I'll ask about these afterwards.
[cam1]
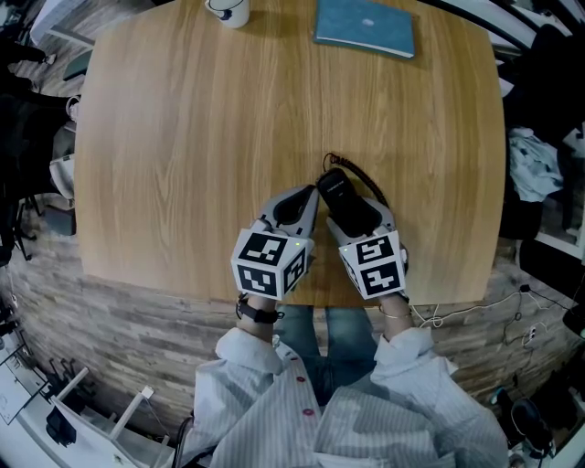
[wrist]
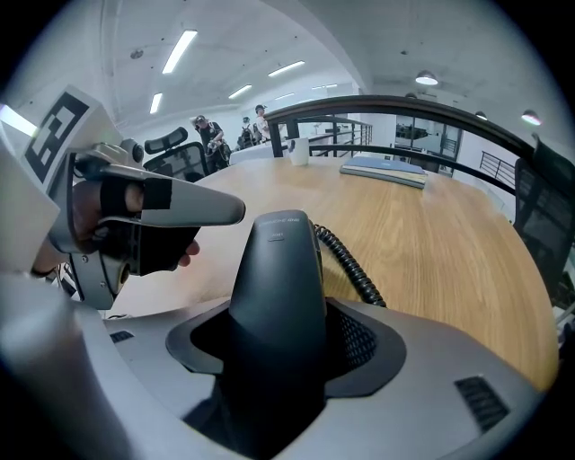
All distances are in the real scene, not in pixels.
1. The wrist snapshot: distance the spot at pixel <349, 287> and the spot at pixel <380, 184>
Somewhere around 26.1 cm.
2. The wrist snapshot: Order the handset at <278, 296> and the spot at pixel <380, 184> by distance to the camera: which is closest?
The handset at <278, 296> is closest.
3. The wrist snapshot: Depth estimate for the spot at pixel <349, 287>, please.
11.2 cm, roughly.
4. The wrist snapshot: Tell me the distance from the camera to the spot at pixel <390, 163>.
Approximately 29.8 cm.
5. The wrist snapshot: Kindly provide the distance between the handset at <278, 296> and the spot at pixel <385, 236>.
Estimated: 15.1 cm.
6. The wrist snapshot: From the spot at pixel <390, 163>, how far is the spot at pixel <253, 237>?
I get 41.2 cm.
